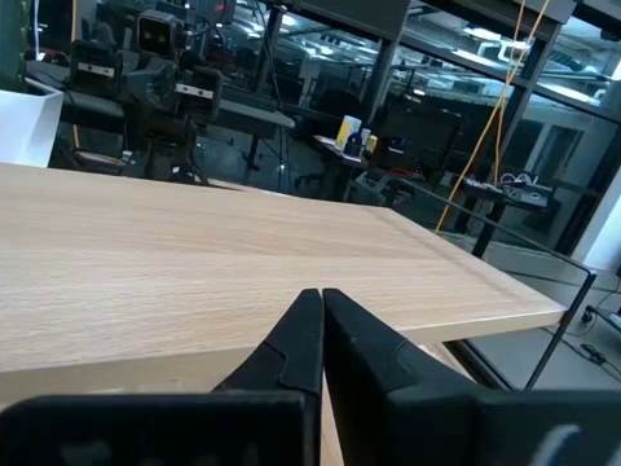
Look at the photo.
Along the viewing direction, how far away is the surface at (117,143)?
1.09 meters
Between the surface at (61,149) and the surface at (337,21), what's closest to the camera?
the surface at (61,149)
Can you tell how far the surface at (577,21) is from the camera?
4.36 meters
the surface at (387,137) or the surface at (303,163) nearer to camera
the surface at (387,137)
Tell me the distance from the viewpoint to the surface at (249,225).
0.30 meters
